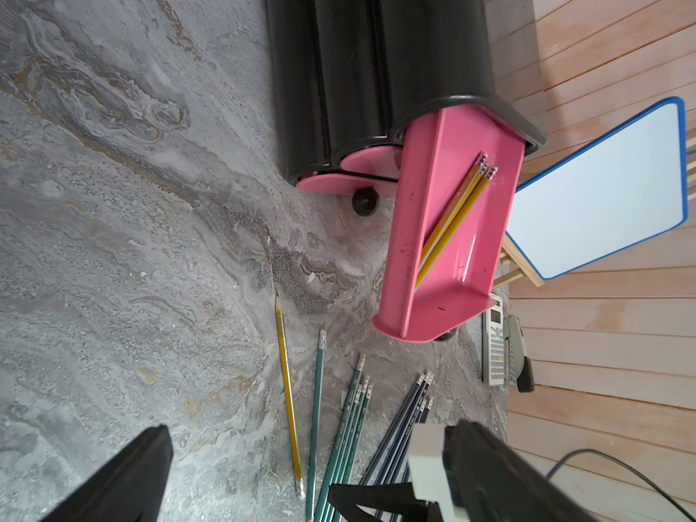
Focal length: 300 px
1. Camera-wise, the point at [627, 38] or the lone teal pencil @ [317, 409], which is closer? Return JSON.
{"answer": "lone teal pencil @ [317, 409]"}
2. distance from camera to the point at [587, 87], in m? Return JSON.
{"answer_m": 0.586}
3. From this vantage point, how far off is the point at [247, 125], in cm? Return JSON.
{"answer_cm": 27.1}
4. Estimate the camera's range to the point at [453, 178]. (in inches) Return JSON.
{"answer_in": 11.4}
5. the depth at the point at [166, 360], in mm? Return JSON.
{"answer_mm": 204}
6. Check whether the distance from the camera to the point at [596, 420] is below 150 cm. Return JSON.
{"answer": true}
